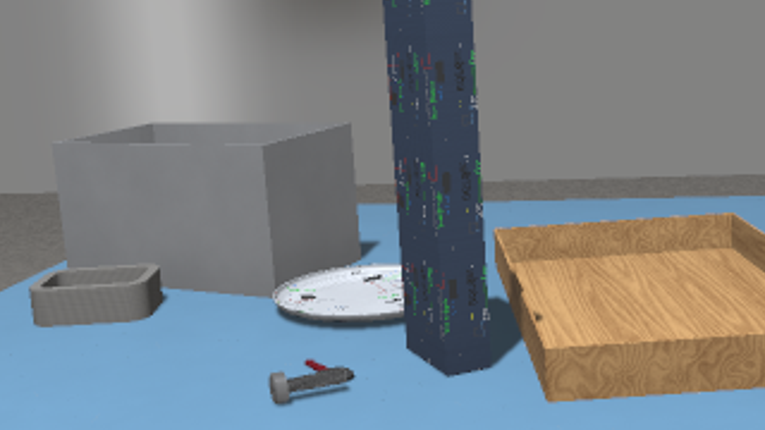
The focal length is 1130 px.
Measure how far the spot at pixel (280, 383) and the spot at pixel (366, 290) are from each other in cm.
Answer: 25.6 centimetres
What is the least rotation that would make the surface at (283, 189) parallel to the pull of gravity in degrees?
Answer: 0°
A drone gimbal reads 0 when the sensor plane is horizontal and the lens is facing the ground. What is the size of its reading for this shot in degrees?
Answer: 79°
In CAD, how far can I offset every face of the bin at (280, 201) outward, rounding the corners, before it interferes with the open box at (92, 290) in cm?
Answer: 2.9 centimetres
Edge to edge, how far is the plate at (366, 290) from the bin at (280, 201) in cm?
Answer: 0.6 centimetres
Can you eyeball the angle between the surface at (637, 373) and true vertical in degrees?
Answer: 0°
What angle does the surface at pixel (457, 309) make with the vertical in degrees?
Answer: 0°
